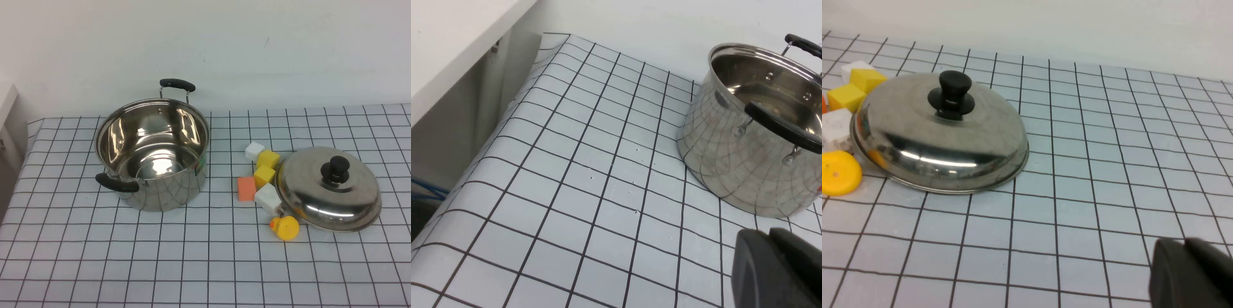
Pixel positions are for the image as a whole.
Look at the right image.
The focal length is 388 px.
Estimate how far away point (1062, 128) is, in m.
0.576
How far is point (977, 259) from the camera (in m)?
0.386
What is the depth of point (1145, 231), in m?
0.452
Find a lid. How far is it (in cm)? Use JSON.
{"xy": [941, 132], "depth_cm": 43.2}
